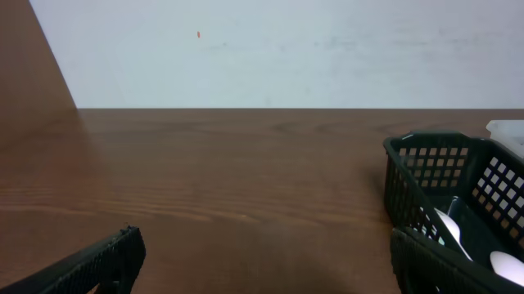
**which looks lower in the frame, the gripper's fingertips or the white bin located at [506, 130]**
The gripper's fingertips are lower in the frame.

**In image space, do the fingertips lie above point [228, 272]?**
Yep.

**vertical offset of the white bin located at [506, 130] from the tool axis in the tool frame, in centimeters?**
The gripper should go 5.4 cm down.

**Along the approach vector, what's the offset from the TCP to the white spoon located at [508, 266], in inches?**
About 4.0 in along the axis.

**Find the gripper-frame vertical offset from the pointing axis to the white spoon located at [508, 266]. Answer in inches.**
Go 5.3 in down.

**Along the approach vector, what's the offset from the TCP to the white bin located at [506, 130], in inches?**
About 9.4 in along the axis.

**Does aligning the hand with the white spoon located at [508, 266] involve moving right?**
yep

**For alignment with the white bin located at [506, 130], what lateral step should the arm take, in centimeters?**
Probably 30.7 cm to the right.

